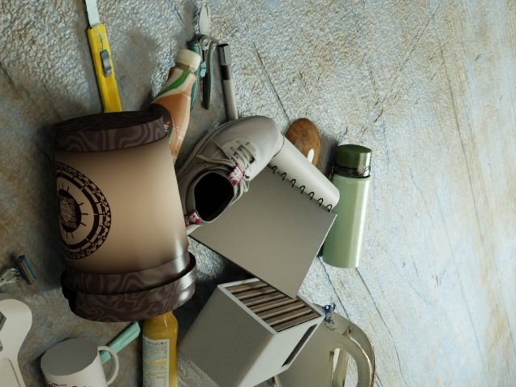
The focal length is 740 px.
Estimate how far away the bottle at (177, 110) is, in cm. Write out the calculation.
Opposite edges: (194, 51), (173, 161)
True size across the line of sight ≈ 15.1 cm
Apparent size = √((194 - 173)² + (161 - 51)²) = 112 px
Depth = focal length · true size / apparent size = 740 · 15.1 / 112 = 99.8 cm
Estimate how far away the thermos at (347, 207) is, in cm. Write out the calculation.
Opposite edges: (354, 144), (338, 267)
True size across the line of sight ≈ 23.6 cm
Apparent size = √((354 - 338)² + (267 - 144)²) = 124 px
Depth = focal length · true size / apparent size = 740 · 23.6 / 124 = 140.8 cm
